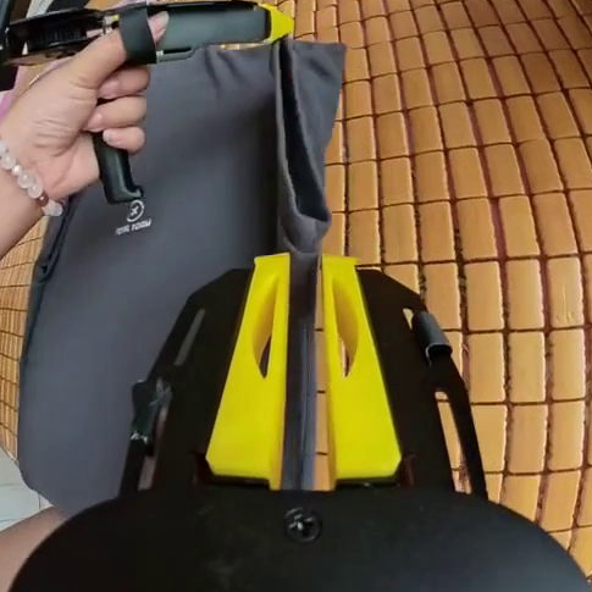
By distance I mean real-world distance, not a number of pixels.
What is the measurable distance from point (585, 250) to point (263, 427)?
181 millimetres

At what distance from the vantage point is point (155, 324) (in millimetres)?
262

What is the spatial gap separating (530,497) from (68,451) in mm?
399

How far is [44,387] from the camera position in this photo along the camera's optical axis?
0.339m

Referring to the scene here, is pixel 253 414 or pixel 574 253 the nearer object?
pixel 253 414

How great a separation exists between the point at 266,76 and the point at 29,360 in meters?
0.440

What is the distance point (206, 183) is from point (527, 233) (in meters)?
0.237

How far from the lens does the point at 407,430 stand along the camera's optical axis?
66mm

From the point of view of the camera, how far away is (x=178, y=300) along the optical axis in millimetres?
253

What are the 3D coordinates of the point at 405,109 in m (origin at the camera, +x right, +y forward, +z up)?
(0.074, 0.200, 0.124)

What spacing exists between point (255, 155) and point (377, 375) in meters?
0.220

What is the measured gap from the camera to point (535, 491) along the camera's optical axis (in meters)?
0.136

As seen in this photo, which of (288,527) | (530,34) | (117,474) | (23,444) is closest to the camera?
(288,527)

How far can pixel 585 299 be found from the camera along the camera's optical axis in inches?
5.43

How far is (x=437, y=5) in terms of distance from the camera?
199 millimetres

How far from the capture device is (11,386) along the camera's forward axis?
0.402 metres

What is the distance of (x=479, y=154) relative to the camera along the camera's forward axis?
0.573ft

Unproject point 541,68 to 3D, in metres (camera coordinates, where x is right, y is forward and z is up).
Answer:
(0.164, 0.158, 0.145)

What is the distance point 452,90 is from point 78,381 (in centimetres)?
41.1

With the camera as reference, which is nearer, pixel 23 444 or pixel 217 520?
pixel 217 520

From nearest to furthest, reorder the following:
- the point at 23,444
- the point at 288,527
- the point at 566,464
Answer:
the point at 288,527 → the point at 566,464 → the point at 23,444

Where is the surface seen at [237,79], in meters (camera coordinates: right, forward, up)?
(-0.056, 0.274, 0.198)

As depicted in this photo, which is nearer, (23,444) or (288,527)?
(288,527)
